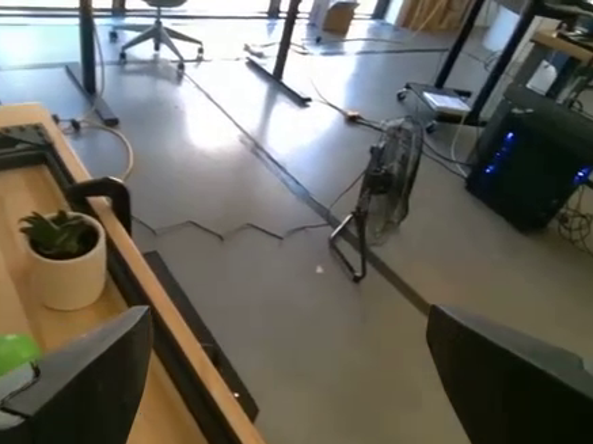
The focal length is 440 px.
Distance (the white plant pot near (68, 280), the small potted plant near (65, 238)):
42mm
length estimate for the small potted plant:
102mm
